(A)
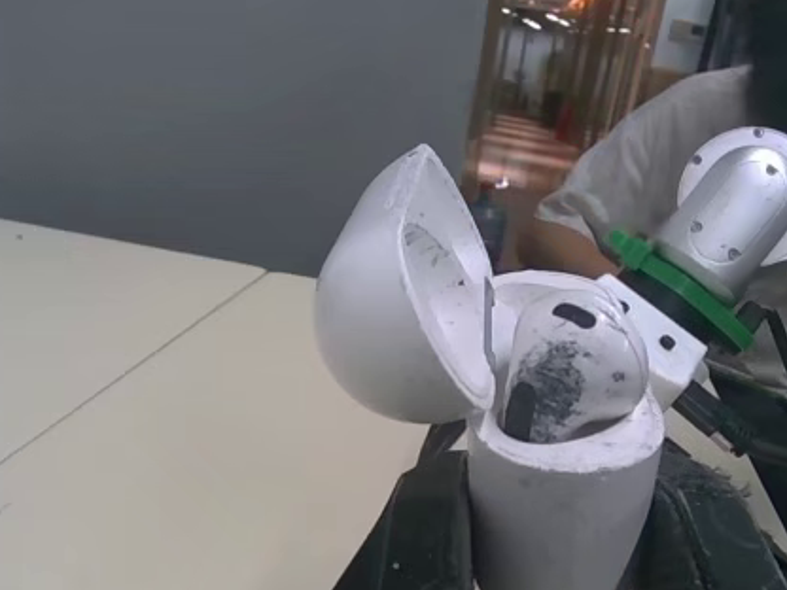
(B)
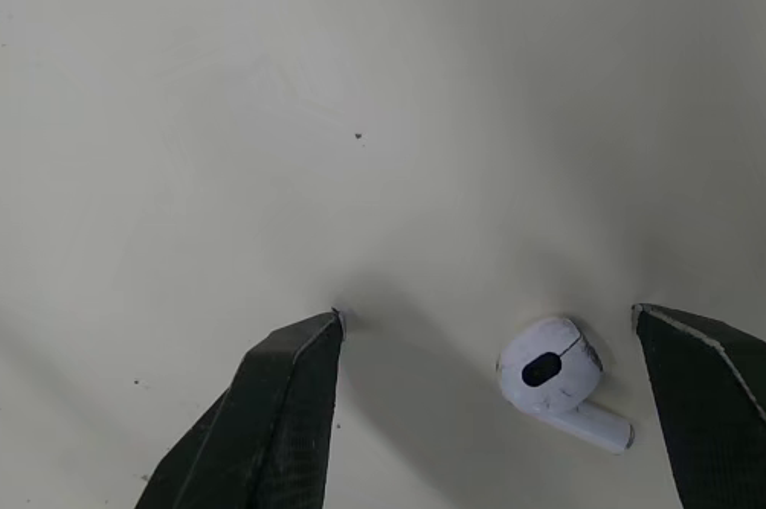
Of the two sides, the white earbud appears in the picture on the right.
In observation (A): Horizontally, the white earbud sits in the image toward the right.
